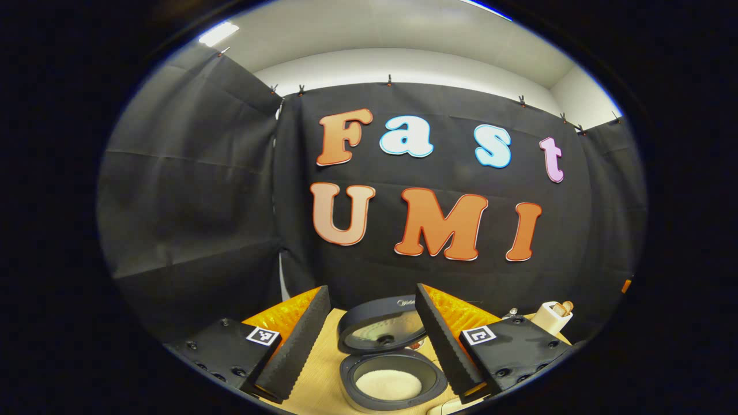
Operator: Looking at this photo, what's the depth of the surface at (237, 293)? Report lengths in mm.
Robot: 576 millimetres
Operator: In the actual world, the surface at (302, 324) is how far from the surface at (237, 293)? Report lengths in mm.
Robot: 805 millimetres
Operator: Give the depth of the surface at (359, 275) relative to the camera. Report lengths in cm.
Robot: 85 centimetres
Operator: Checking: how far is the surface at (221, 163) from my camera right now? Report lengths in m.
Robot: 0.55 metres
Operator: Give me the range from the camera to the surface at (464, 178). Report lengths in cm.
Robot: 68 centimetres
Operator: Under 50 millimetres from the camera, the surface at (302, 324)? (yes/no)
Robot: no
